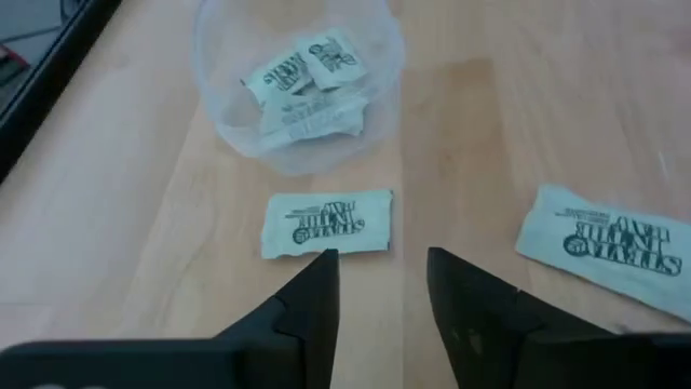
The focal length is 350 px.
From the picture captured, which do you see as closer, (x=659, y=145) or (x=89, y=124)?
(x=659, y=145)

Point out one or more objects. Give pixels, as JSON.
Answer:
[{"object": "clear bowl", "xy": [221, 103]}]

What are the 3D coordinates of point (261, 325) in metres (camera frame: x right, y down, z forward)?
(-0.015, 0.022, 0.061)

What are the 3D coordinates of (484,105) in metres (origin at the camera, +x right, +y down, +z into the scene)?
(0.066, -0.045, 0.170)

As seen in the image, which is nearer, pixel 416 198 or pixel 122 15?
pixel 416 198

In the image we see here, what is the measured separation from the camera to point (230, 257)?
6.64 inches

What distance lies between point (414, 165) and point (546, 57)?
89 mm

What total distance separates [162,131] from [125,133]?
34mm

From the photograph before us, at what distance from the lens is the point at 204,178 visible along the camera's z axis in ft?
0.656

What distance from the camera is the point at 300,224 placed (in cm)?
16.2

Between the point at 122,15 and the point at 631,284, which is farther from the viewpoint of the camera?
the point at 122,15

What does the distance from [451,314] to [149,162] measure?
210 millimetres

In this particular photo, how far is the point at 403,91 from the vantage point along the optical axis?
190 mm

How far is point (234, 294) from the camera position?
15.8 centimetres

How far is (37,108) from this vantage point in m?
0.284

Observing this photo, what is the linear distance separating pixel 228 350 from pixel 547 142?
158 mm

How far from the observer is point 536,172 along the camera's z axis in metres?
0.146

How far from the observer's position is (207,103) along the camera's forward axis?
23.4cm
